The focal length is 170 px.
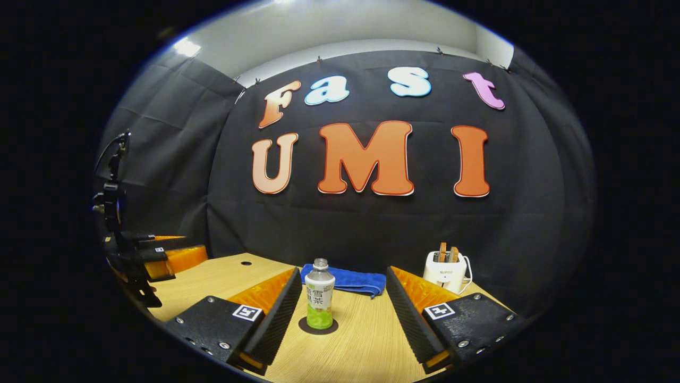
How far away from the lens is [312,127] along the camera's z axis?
65.1 centimetres

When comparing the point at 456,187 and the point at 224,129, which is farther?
the point at 224,129

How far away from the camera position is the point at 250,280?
18.44 inches

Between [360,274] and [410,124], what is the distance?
0.624 meters

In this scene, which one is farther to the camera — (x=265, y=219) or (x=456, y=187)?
(x=265, y=219)

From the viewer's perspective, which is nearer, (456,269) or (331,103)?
(456,269)

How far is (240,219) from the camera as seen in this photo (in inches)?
29.55

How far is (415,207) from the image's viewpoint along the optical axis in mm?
504

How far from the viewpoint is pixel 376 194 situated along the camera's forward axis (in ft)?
1.789

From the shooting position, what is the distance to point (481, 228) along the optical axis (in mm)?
418

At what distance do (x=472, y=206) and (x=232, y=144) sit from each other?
1.214m

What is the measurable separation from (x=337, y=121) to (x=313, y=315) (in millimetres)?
701

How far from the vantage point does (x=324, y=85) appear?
2.251 feet

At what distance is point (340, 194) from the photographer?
0.587m

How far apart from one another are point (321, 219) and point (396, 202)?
10.83 inches

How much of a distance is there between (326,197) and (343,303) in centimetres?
40.4

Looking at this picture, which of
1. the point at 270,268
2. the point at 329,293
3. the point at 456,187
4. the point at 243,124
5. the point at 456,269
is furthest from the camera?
the point at 243,124

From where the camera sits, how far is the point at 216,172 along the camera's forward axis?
0.819 m

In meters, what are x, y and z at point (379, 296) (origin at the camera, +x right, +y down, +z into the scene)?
(0.115, 0.347, 0.428)

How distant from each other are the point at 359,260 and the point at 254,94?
1293 millimetres

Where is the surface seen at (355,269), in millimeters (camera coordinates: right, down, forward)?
(50, 305, 574)

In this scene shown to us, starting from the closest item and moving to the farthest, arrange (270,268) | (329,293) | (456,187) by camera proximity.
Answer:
(329,293) < (456,187) < (270,268)

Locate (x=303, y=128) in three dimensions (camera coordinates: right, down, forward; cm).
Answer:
(-16.8, -32.9, 66.6)
